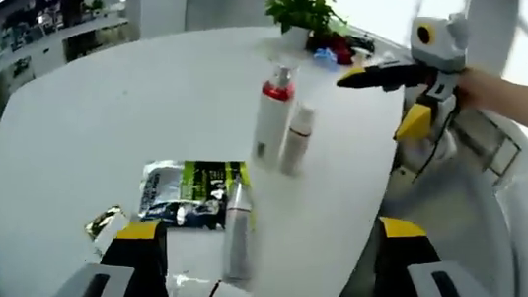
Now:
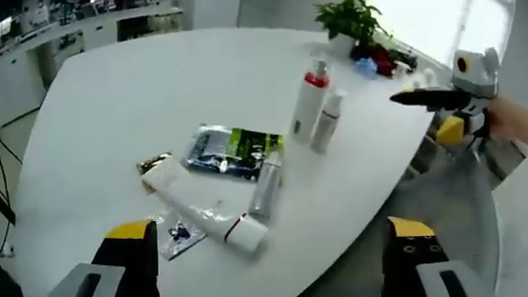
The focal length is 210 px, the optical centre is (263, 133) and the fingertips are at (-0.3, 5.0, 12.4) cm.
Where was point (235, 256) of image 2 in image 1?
out of view
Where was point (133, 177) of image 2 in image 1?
[84, 242]
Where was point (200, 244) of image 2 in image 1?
out of view
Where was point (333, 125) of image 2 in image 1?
[304, 144]
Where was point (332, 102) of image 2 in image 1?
[300, 116]
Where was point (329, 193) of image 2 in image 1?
[312, 226]
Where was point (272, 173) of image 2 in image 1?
[240, 221]
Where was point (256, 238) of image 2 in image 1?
out of view
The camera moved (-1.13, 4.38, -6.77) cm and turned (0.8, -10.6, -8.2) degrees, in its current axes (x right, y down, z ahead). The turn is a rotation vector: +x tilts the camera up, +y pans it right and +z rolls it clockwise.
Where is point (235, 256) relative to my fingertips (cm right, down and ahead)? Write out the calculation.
Same point in image 1: out of view, so can't triangulate
Estimated depth: about 21.4 cm
Right of the camera: about -3.3 cm
Down from the camera: about 14.3 cm
Offset = (right, down, depth) - fingertips = (-3.3, 14.3, 21.4) - (-0.3, 5.0, 12.4) = (-3.0, 9.3, 9.0) cm
Is that point where the fingertips would close? no
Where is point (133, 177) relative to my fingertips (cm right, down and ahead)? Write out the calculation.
Same point in image 1: (84, 242)
Lens distortion: too large to triangulate
Estimated depth: about 27.0 cm
Right of the camera: about -19.8 cm
Down from the camera: about 6.6 cm
Offset = (right, down, depth) - fingertips = (-19.8, 6.6, 27.0) - (-0.3, 5.0, 12.4) = (-19.5, 1.6, 14.6) cm
Is that point where the fingertips would close? no
